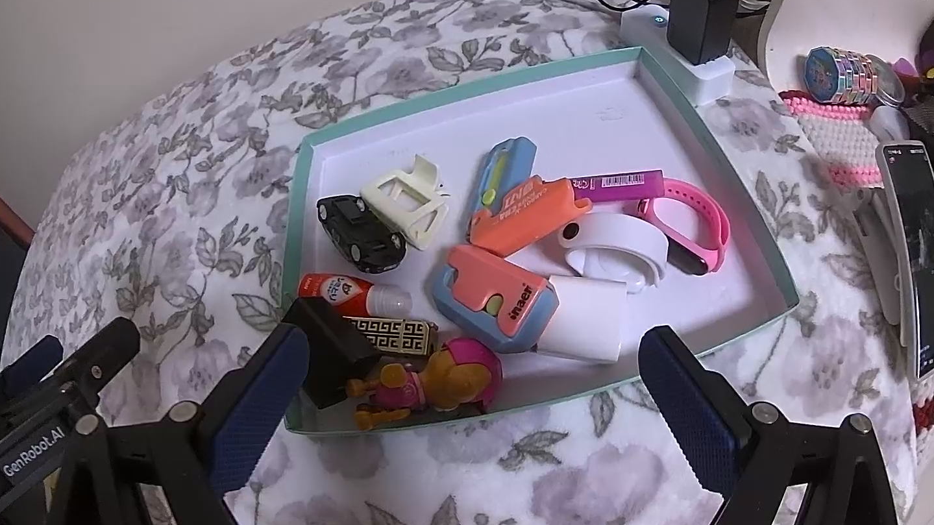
If every pixel's y is replaced by the image height minus y, which side of the black toy car does the black adapter land on, right or left?
Right

If you listed the objects in the order a Hebrew reader scans a line, which comes last, the black toy car or the black adapter?
The black toy car

Starting a slow downward pan at the top of the picture, which would a viewer see before the other: the black adapter or the black toy car?
The black adapter

